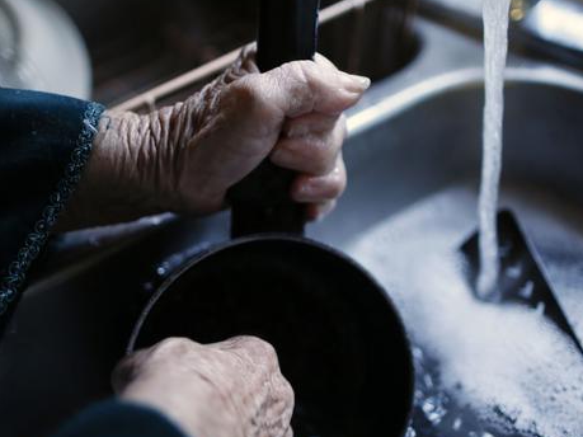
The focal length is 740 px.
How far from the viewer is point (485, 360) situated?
642 millimetres

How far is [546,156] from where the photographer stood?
0.80m

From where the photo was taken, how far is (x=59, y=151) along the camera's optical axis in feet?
1.69

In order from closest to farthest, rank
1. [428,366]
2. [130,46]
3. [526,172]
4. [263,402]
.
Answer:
[263,402]
[428,366]
[526,172]
[130,46]

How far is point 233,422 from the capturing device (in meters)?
0.39

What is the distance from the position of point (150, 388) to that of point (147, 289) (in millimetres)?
265

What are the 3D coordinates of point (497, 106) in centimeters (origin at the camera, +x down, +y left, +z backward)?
(-9, -17, -62)

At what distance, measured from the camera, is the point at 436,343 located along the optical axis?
0.66 meters

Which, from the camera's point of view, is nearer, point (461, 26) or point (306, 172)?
point (306, 172)

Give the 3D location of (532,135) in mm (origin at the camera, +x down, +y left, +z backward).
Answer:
(-91, -265, -803)

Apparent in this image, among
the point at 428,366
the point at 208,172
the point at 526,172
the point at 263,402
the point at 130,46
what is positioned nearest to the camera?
the point at 263,402

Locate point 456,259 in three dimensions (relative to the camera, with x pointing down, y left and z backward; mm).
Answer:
(43, -170, -754)

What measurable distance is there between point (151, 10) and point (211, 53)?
0.42 ft

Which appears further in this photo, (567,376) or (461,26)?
(461,26)

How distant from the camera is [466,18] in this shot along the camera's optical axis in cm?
87

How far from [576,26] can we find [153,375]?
0.62 meters

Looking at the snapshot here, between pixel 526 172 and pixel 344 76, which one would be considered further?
pixel 526 172

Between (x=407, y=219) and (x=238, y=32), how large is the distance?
0.49 meters

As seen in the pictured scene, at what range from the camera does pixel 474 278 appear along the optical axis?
727 millimetres

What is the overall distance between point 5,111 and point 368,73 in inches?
18.7

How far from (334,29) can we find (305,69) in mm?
341

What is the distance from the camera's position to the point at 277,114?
0.50 meters

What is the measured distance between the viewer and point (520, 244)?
2.43ft
